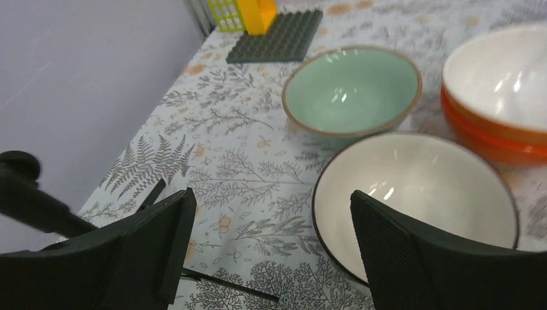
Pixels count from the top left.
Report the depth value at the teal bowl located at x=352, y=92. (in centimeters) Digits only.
28.4
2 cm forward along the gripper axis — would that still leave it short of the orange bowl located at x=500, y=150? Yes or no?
yes
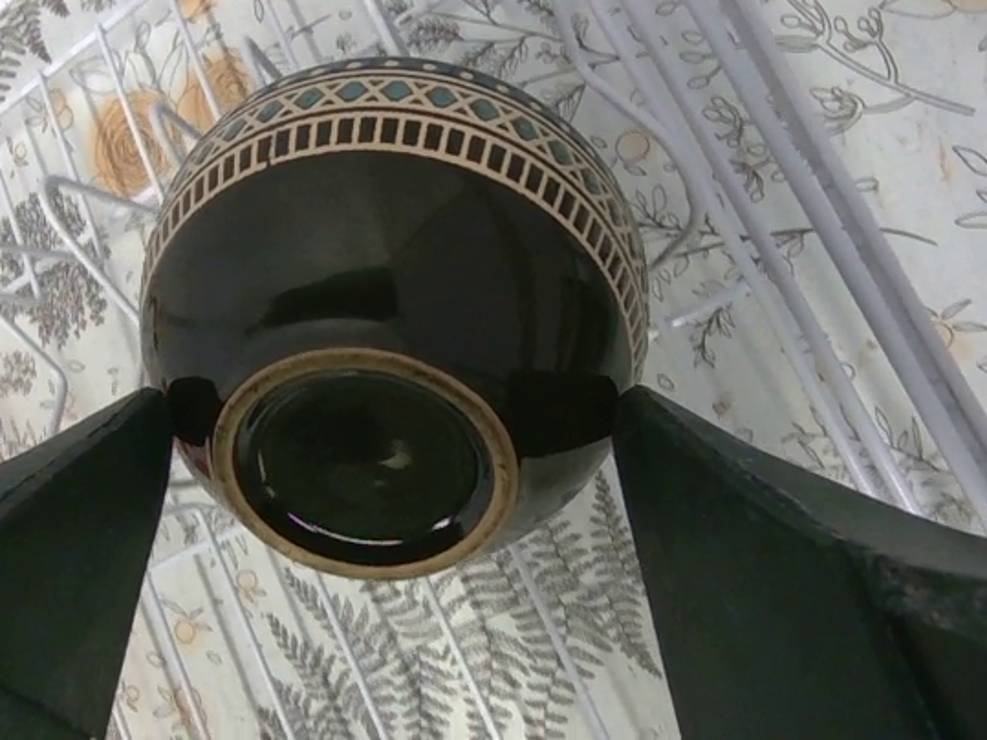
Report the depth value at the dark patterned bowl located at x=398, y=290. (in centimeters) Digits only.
12.0
